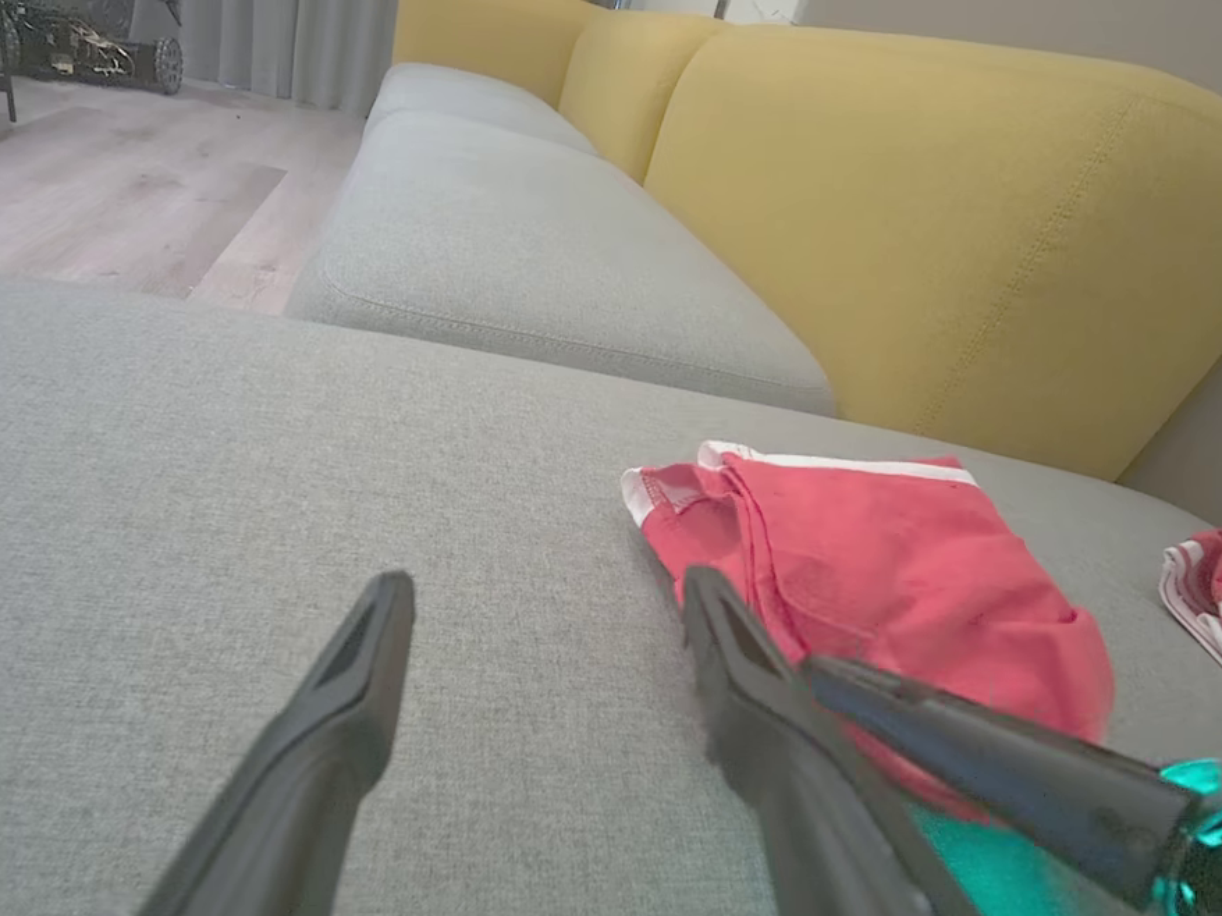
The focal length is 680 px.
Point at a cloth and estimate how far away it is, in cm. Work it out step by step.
Location: (874, 561)
Endpoints: (623, 494), (1092, 619)
Span in pixels = √((1092 - 623)² + (619 - 494)²) = 485 px
True span ≈ 17.8 cm
Distance = focal length × true span / span in pixels = 680 × 17.8 / 485 = 25.0 cm
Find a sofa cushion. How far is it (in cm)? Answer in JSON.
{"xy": [497, 248], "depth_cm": 67.1}
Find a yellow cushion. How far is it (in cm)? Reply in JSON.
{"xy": [998, 213], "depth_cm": 59.7}
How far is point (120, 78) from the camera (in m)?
2.48
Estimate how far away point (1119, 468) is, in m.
0.73
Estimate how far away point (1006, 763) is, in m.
0.18
